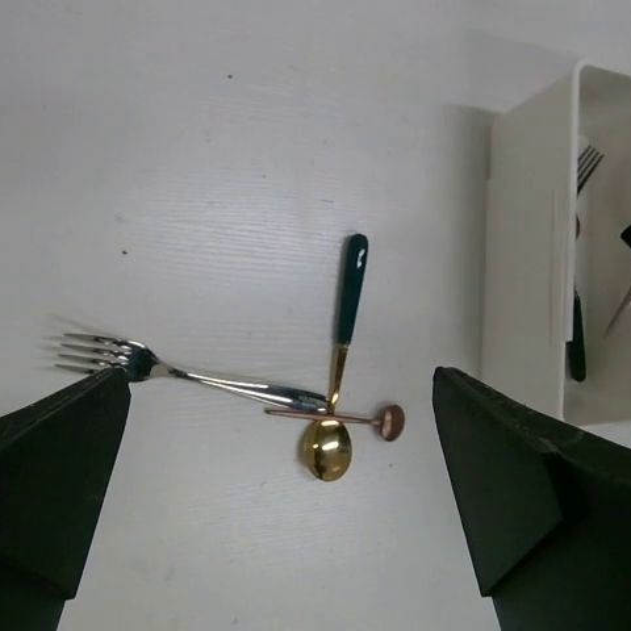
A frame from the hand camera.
A horizontal scan of the image sees the small copper spoon seen at (x=349, y=417) before the silver fork seen at (x=188, y=376). At which edge, right or left, does the scan finish?
A. right B. left
Answer: B
When laying out callouts, which side of the small copper spoon seen at (x=349, y=417), right or left, is farther from the gripper?
A. right B. left
Answer: A
Coming at the silver fork seen at (x=188, y=376) from the same side as the green-handled gold spoon seen at (x=347, y=314): is that the left or right in the camera image?
A. left B. right
Answer: B
